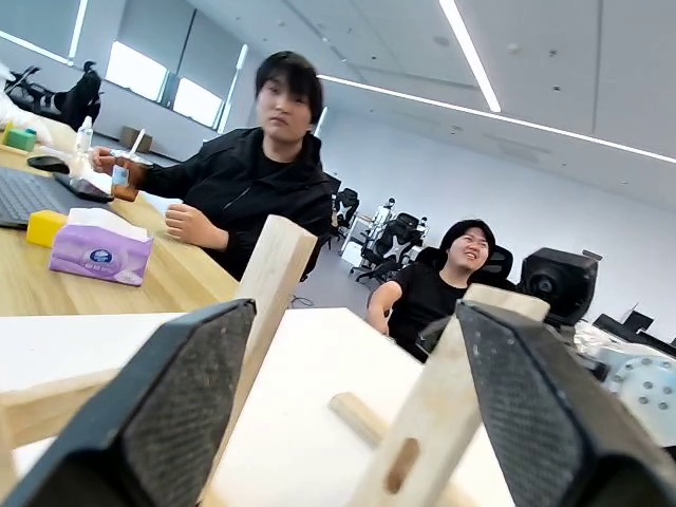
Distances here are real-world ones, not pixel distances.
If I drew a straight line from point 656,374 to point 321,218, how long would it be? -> ~33.0 inches.
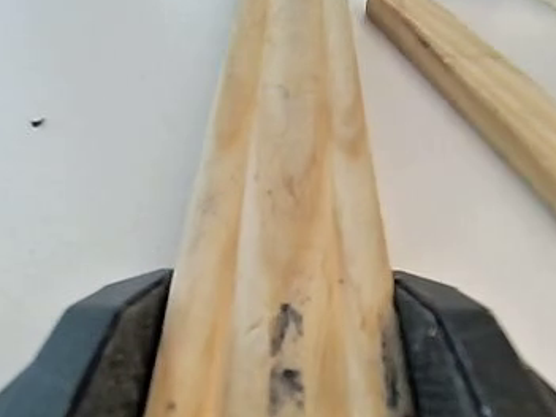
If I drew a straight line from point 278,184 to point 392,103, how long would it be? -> ~3.1 inches.
